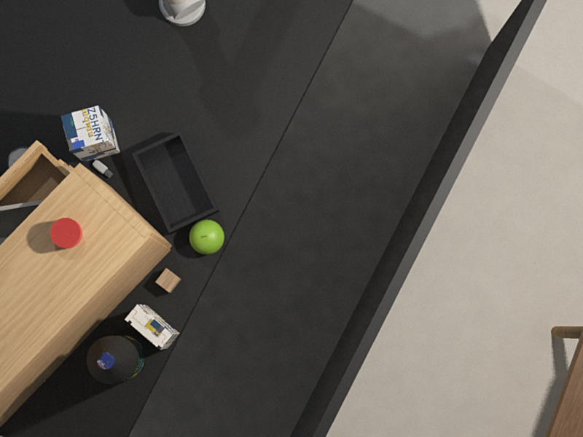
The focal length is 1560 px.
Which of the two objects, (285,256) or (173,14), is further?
(285,256)

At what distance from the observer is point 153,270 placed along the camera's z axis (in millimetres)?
3108

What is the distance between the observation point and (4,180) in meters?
2.680

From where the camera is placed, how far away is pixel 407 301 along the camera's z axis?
147.77 inches

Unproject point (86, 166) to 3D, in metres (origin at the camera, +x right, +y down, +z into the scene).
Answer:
(-0.411, -0.104, 3.122)

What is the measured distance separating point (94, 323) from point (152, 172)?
330 mm

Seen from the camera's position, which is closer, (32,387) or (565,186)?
(32,387)

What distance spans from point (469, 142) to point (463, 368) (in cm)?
118.3

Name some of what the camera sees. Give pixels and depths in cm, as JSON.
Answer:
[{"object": "cylinder", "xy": [66, 233], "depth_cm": 263.1}, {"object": "cube", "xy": [168, 280], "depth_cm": 307.2}]

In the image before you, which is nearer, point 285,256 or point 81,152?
point 81,152

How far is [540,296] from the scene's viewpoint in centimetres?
375.4

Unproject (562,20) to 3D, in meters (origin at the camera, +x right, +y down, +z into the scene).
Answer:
(0.660, -0.482, 3.800)

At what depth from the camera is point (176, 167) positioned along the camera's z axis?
10.232ft

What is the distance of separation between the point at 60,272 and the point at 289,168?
1208 mm

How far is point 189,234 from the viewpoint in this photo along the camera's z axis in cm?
307.4

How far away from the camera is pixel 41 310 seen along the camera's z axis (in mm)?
2647

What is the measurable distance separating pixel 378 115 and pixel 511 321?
0.592 meters

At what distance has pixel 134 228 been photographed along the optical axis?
2.657 meters
